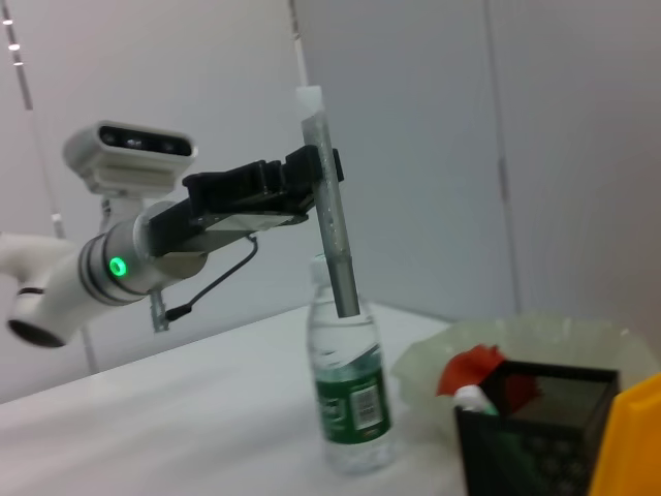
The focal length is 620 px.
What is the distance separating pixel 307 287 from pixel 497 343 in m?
0.488

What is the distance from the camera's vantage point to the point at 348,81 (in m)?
0.916

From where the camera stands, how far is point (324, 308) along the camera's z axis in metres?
0.497

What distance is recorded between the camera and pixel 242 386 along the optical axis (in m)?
0.754

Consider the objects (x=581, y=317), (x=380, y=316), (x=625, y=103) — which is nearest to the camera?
(x=625, y=103)

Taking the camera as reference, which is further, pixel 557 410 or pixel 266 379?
pixel 266 379

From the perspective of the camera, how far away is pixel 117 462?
61.8cm

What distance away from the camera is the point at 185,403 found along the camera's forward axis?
737 millimetres

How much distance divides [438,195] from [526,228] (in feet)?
0.491

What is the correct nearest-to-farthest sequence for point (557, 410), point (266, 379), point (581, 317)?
point (557, 410)
point (581, 317)
point (266, 379)

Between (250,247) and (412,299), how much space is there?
0.284 m

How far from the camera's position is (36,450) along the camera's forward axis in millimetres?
681

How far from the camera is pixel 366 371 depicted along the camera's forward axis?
49.6cm

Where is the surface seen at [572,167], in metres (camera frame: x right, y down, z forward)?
(0.227, -0.079, 0.609)

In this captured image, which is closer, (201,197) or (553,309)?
(201,197)

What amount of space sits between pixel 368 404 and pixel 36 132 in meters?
0.638

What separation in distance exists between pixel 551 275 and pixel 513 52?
23.4cm

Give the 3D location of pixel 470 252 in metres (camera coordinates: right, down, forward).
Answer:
(0.165, 0.004, 0.777)

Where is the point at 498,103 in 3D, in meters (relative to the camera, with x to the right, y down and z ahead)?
(0.172, -0.156, 0.671)

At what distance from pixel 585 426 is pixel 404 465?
235mm

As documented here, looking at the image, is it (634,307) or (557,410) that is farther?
(634,307)

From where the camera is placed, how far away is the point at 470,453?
1.148 ft

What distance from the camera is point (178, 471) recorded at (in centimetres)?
57.6
